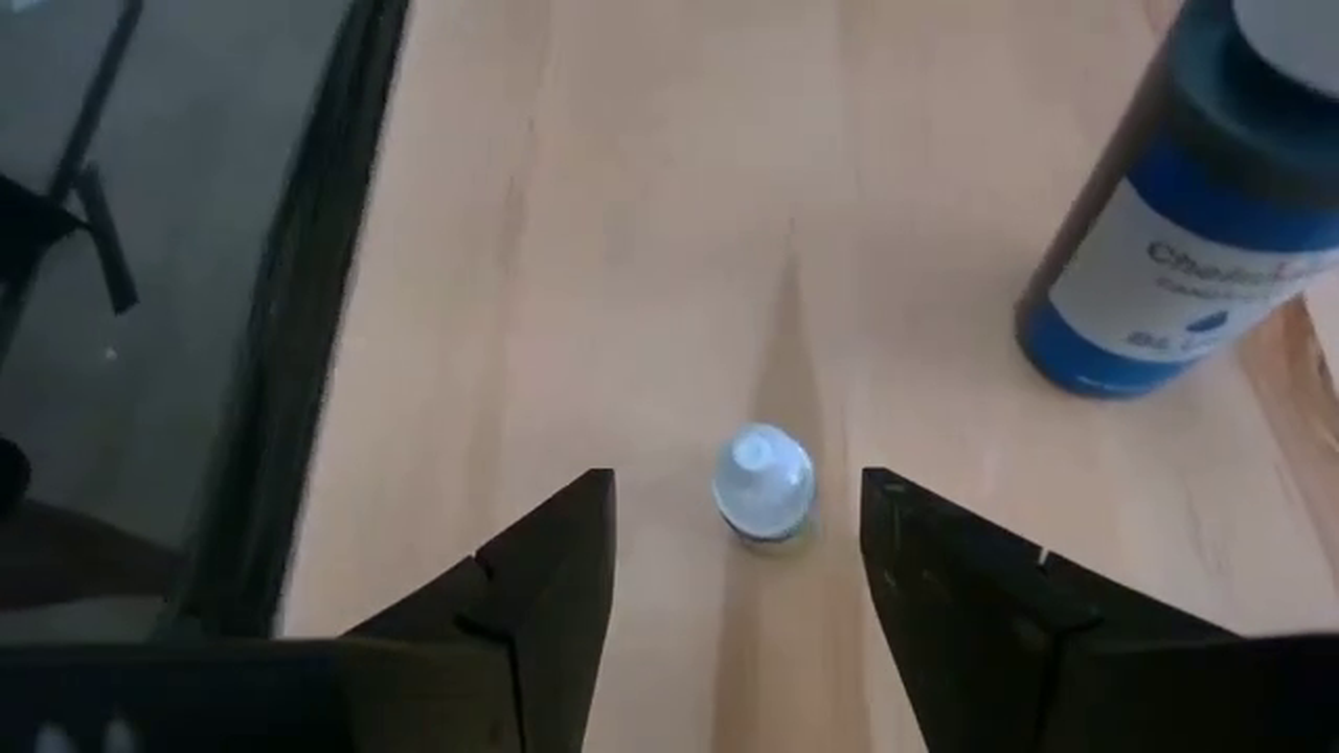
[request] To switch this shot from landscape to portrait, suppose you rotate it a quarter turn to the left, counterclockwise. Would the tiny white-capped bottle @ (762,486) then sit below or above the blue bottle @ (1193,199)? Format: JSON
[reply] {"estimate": "below"}
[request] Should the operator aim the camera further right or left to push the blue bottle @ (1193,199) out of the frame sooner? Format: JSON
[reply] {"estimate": "left"}
